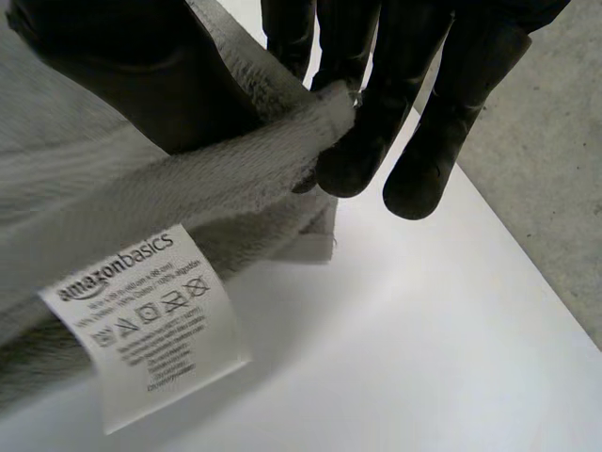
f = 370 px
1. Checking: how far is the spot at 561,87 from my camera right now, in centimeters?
47.0 centimeters
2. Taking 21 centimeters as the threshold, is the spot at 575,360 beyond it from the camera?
yes
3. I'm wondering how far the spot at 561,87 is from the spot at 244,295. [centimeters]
49.5 centimeters
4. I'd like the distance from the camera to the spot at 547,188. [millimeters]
501 millimeters
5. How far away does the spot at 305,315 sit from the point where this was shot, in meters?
0.237 meters
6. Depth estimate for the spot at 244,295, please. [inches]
8.8 inches
